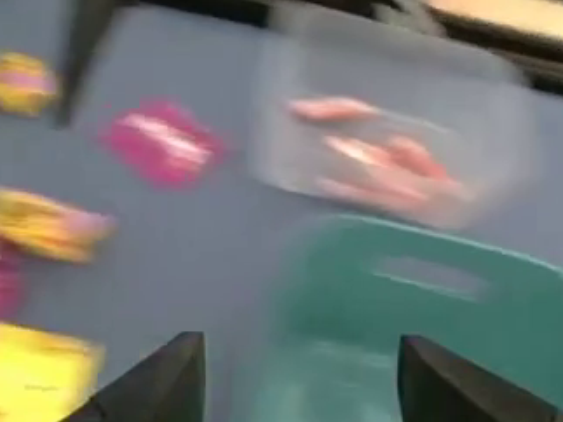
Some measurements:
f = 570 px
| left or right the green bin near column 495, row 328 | right |
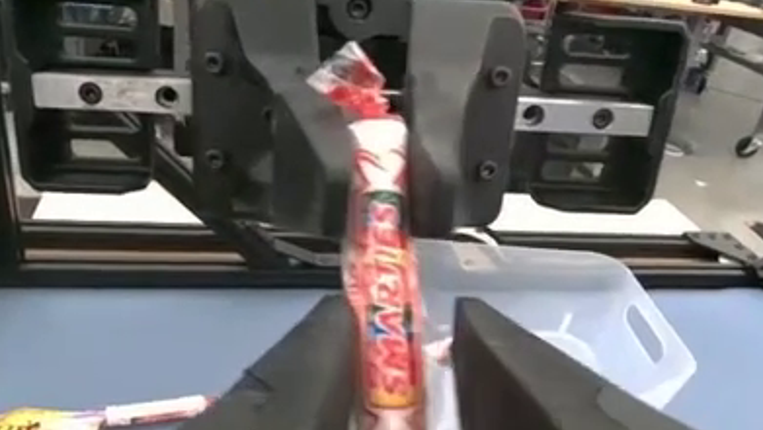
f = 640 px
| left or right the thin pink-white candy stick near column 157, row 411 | left |
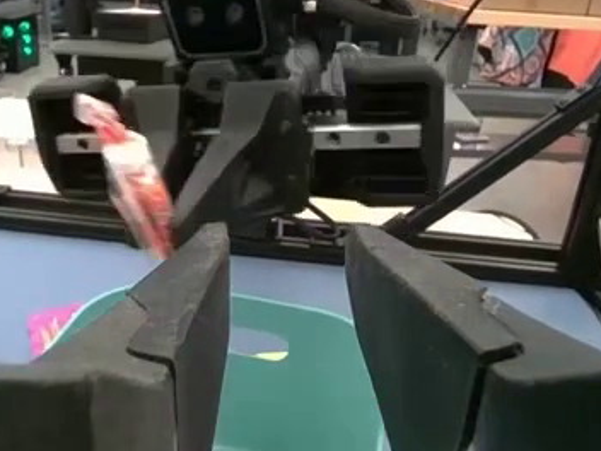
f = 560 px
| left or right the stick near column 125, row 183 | left |
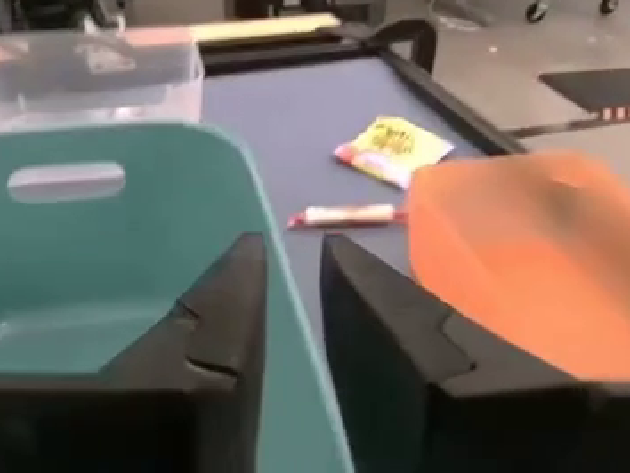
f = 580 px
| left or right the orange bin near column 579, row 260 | right |
